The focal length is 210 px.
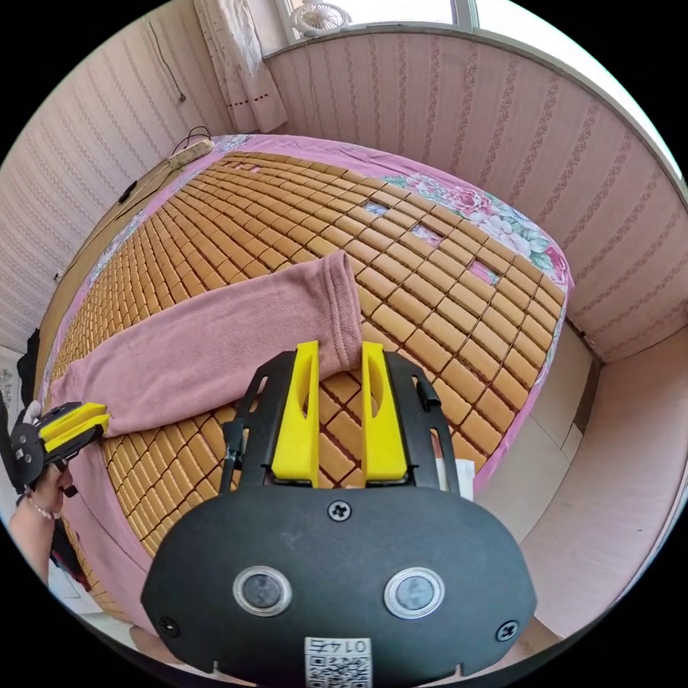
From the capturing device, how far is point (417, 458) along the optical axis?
0.199 ft

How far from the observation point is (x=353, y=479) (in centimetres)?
13.8

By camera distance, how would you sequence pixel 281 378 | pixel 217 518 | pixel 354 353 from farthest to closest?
pixel 354 353
pixel 281 378
pixel 217 518

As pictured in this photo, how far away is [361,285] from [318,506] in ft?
0.593

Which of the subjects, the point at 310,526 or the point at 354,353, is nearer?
the point at 310,526

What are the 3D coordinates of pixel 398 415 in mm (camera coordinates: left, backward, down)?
(-21, -76, 27)

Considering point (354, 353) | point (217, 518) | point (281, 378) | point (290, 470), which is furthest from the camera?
point (354, 353)

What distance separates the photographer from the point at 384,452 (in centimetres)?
6.4

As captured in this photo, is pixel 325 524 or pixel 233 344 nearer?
pixel 325 524

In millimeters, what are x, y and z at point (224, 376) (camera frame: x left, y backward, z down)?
(105, -169, 29)

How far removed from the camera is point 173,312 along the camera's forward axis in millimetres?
187

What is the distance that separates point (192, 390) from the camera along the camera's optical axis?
16.7cm

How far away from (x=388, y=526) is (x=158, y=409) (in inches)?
9.19

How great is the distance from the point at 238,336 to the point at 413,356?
0.152 meters

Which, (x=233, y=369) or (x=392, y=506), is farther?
(x=233, y=369)

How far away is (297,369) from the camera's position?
9.5 centimetres

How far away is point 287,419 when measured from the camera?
0.242 feet

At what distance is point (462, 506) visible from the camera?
0.042m

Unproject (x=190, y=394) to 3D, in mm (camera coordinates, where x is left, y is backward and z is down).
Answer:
(145, -166, 47)

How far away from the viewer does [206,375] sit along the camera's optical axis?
0.559 feet

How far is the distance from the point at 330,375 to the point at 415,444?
0.336 feet
